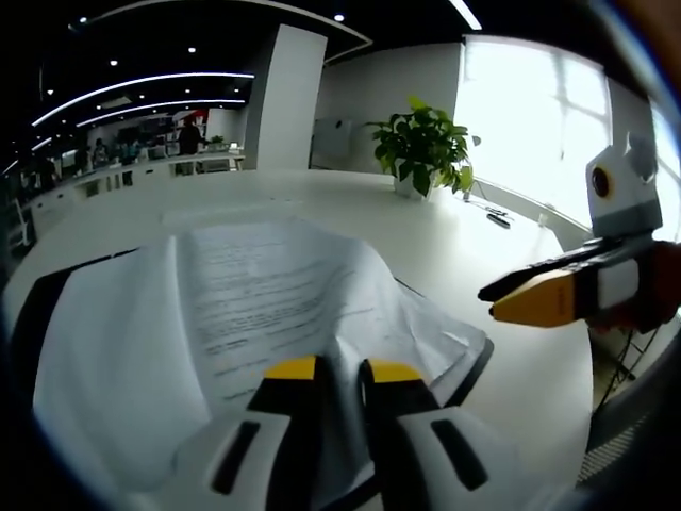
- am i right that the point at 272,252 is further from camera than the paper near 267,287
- yes
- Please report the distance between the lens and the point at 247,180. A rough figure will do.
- 26 in
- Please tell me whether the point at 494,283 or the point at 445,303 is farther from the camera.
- the point at 445,303
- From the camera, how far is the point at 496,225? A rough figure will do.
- 25 in
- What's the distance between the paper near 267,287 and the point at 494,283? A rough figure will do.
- 7 in
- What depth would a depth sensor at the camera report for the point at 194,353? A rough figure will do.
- 4 in
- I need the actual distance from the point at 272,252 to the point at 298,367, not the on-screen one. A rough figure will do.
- 6 in
